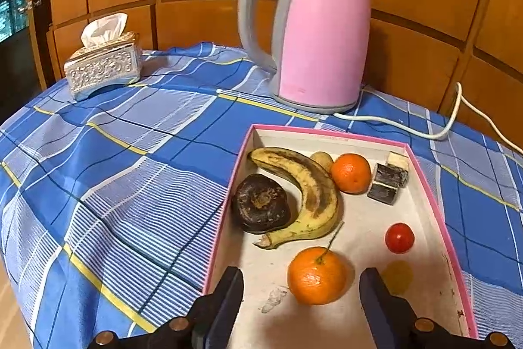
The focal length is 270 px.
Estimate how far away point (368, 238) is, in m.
0.229
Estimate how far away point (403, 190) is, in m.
0.280
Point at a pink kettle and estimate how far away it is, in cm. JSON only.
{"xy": [324, 31], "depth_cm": 28.4}
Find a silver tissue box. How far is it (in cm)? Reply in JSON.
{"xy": [104, 68], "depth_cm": 36.8}
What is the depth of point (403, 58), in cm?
43.7
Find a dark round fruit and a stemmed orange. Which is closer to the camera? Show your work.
Dark round fruit: pixel (262, 204), depth ≈ 21.1 cm
Stemmed orange: pixel (318, 276), depth ≈ 16.4 cm
Depths: 16.4 < 21.1
Answer: stemmed orange
